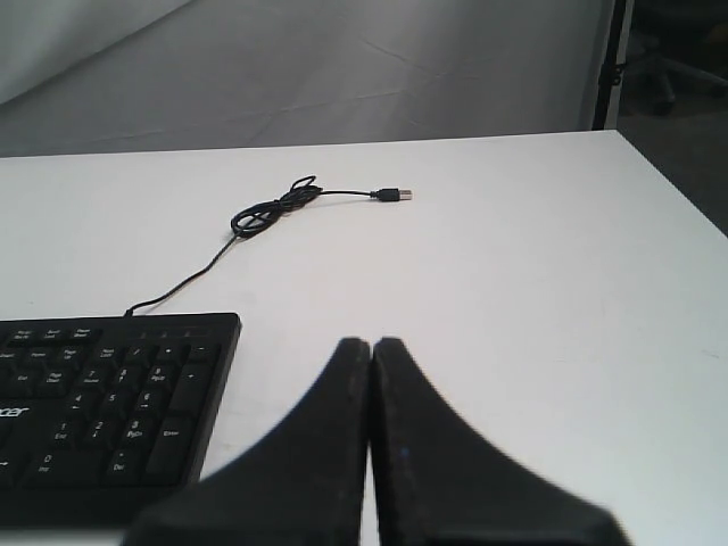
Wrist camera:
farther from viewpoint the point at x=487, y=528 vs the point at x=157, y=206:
the point at x=157, y=206
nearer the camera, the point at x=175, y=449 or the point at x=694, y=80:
the point at x=175, y=449
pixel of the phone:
not visible
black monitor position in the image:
can't see any black monitor
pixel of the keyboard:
x=109, y=393
